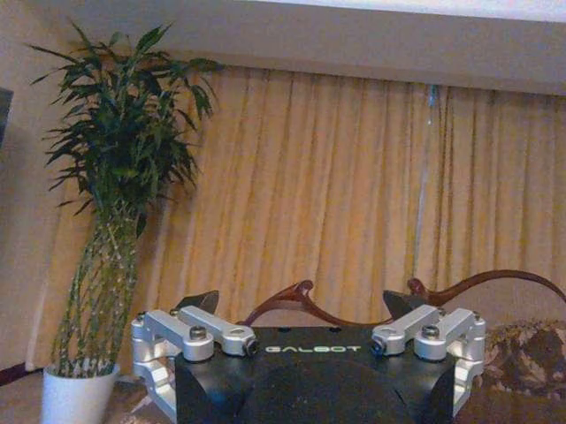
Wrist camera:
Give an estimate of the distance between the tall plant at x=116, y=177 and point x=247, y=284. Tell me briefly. About 1.08 m apart.
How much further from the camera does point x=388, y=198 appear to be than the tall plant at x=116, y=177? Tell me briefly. My estimate is 0.63 m.
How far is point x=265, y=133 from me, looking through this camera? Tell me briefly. Depth: 2.47 m.
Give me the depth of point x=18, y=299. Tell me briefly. Its depth is about 2.19 m.
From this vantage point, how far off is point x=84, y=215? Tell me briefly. Somewhere near 2.40 m.
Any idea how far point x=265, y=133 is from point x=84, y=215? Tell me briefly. It comes to 1.38 m.
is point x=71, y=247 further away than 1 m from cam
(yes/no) Yes
